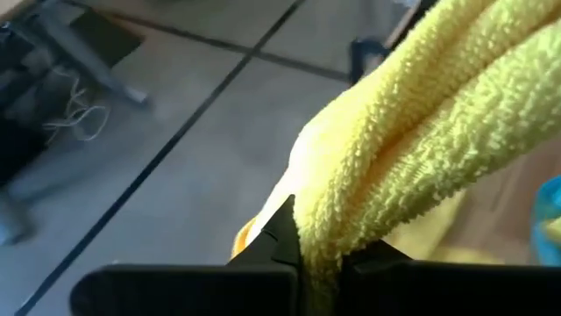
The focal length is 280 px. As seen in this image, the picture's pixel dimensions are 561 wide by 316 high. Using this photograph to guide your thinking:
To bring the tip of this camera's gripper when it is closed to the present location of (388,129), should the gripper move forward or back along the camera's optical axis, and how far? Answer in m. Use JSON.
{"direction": "back", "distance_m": 0.031}

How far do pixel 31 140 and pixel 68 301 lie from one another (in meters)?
1.406

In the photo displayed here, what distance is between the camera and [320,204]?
0.078 metres

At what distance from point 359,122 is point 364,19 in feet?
7.260

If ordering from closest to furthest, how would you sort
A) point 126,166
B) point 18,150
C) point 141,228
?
1. point 141,228
2. point 126,166
3. point 18,150

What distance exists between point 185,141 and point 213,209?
0.563m

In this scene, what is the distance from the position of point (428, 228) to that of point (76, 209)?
2069 mm

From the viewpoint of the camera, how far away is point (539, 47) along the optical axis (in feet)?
0.221

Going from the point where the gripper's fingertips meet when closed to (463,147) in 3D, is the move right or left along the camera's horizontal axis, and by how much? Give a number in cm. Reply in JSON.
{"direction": "right", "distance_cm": 3.5}

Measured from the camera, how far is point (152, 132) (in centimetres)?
196.6

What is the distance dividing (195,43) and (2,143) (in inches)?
63.33

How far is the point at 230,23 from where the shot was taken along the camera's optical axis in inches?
95.80

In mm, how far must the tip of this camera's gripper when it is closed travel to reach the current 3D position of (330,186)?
34

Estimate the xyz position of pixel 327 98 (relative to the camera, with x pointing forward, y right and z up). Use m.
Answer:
(1.697, 0.268, 0.369)

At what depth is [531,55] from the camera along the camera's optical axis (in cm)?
6.8

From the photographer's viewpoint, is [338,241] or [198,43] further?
[198,43]

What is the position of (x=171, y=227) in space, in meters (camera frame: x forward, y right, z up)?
(1.520, -0.597, -0.361)

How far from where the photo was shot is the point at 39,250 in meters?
1.685

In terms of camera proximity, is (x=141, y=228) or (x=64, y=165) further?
(x=64, y=165)

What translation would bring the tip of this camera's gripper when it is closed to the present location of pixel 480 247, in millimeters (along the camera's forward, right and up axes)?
(244, 240, -90)

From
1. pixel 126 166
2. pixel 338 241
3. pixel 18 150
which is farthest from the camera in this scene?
pixel 18 150

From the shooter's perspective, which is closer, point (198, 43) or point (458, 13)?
point (458, 13)

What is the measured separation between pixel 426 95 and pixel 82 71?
2908 millimetres

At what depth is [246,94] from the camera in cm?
190.8

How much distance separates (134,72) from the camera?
2.439 metres

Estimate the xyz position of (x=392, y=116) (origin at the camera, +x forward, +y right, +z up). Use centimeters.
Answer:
(7.8, 3.0, 1.2)

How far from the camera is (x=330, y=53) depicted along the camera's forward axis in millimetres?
1898
